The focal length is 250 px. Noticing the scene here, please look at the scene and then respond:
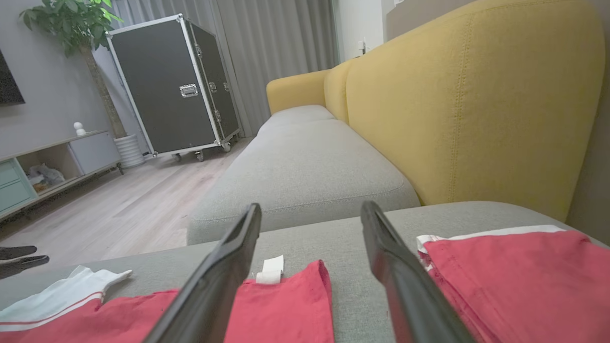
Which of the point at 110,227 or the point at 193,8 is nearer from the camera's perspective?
the point at 110,227

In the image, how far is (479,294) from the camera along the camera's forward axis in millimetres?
165

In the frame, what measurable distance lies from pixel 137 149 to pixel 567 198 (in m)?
3.634

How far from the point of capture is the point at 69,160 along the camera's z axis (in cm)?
216.8

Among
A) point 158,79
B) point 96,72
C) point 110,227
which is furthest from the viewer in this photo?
point 96,72

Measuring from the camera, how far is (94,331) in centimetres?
22.7

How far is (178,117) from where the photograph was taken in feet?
8.125

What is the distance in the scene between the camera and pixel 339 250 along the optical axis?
304mm

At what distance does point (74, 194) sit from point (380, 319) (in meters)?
3.078

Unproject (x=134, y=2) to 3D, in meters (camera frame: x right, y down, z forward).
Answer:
(-2.126, -2.109, 3.153)

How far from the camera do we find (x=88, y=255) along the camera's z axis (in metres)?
1.153

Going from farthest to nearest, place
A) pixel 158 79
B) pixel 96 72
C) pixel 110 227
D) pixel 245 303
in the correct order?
pixel 96 72 → pixel 158 79 → pixel 110 227 → pixel 245 303

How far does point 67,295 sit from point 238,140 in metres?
3.211

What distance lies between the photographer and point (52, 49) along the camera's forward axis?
2492 mm

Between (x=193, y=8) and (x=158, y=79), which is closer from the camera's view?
(x=158, y=79)

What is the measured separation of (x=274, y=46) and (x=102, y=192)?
2576 millimetres

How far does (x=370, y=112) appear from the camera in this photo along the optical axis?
968mm

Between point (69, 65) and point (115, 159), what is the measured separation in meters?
1.154

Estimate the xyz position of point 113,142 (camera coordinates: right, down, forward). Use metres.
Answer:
(-2.022, -0.305, 2.616)

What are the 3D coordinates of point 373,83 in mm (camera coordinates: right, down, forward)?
(243, -308, 893)

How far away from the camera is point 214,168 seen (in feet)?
7.549

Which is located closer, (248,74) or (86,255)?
(86,255)

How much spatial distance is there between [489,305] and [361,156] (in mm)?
590
